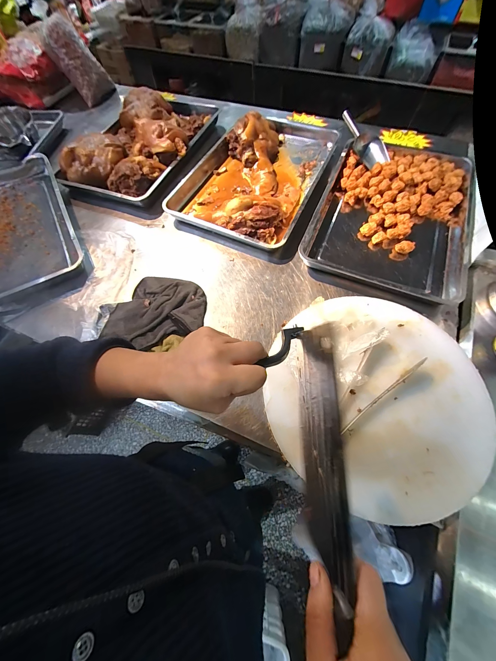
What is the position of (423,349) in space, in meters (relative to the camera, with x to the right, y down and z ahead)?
(0.376, 0.041, 0.503)

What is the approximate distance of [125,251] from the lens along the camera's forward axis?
0.687 metres

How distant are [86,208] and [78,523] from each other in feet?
3.065

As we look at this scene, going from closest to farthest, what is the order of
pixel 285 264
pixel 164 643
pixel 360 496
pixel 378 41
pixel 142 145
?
pixel 164 643 → pixel 360 496 → pixel 285 264 → pixel 142 145 → pixel 378 41

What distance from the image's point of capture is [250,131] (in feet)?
2.532

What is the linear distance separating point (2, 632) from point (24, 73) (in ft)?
5.499

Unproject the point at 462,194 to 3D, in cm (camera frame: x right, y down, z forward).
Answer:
(62.6, -39.6, 68.6)

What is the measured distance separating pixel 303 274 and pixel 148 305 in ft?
1.355

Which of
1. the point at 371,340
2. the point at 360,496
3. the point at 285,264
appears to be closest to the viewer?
the point at 360,496

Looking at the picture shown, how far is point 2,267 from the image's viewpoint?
2.277 ft

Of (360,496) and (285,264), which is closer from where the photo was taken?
(360,496)

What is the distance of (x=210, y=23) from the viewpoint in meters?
1.749

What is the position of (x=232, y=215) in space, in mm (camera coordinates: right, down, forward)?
(-42, -316, 648)

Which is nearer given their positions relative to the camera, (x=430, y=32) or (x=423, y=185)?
(x=423, y=185)

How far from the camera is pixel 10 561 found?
143 millimetres

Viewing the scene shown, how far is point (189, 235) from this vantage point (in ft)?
2.370

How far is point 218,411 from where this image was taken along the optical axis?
0.721 feet

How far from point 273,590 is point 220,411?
4.002ft

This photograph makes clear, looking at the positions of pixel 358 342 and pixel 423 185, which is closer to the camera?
pixel 358 342

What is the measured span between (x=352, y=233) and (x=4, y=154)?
4.221 ft

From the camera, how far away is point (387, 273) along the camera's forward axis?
24.32 inches

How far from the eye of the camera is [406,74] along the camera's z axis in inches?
62.27

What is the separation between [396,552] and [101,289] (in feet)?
2.861
